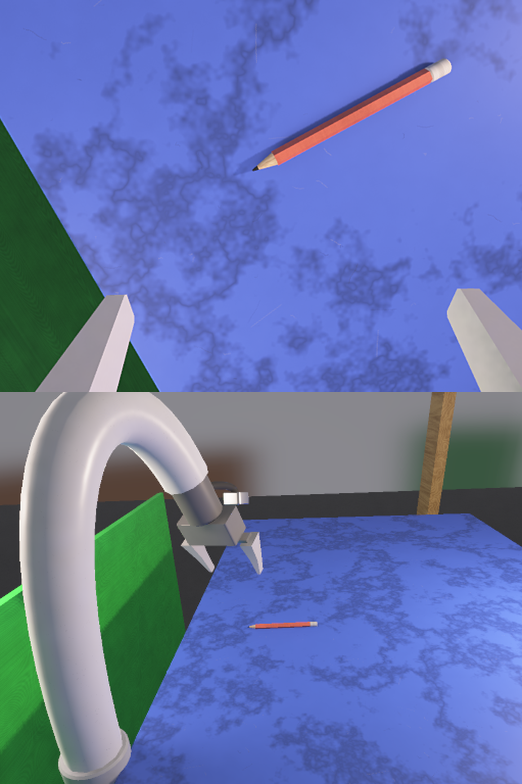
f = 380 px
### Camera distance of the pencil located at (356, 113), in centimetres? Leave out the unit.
24.8

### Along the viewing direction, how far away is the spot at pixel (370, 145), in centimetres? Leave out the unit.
26.4

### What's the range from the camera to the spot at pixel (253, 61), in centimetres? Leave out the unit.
24.3

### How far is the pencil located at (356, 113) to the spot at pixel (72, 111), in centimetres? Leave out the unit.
18.3

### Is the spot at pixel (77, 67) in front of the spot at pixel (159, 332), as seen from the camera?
Yes.

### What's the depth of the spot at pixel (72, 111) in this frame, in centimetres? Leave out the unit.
23.5

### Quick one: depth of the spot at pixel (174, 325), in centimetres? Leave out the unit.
27.3

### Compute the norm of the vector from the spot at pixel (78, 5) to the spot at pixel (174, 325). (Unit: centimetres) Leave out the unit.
22.1

